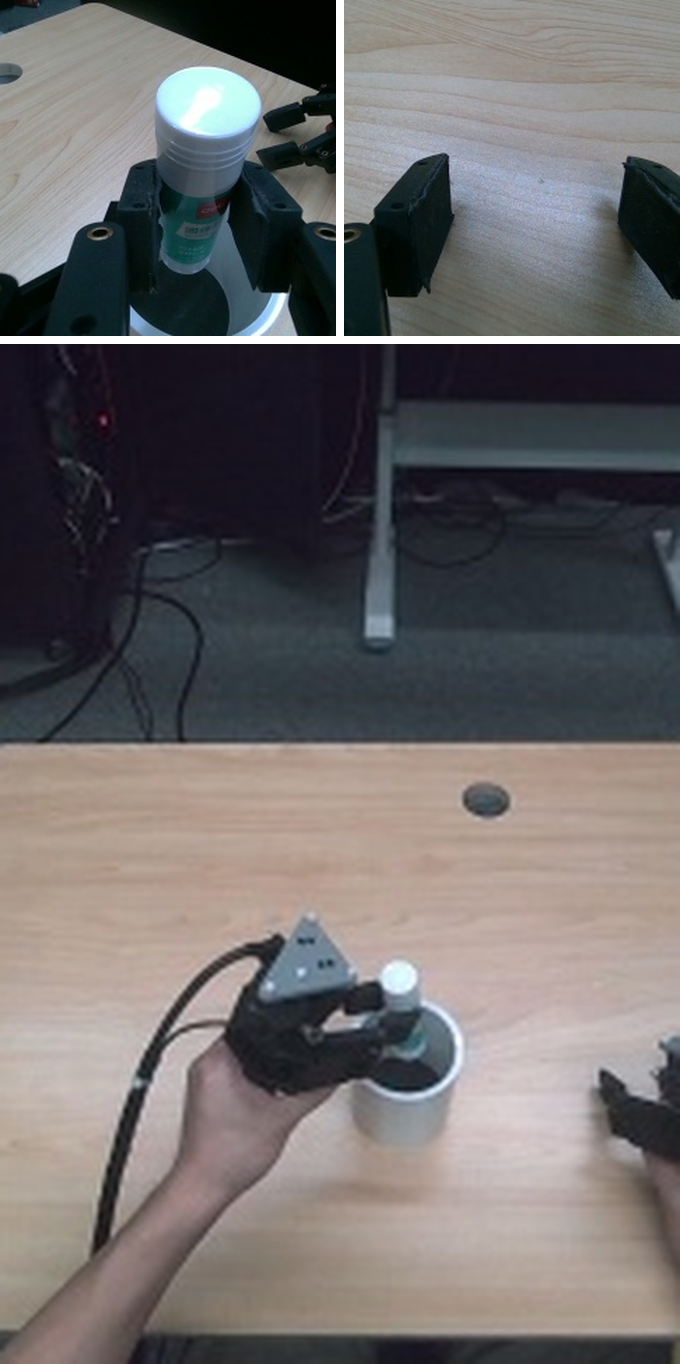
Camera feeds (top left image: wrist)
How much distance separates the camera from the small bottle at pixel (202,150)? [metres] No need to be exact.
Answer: 0.08 m
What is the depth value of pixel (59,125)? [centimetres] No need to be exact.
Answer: 33 cm
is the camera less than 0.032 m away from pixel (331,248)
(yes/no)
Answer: no
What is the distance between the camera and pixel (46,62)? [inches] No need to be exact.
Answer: 16 in
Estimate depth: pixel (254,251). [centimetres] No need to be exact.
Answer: 8 cm
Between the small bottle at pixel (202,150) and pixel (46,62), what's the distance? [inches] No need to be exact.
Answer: 15 in
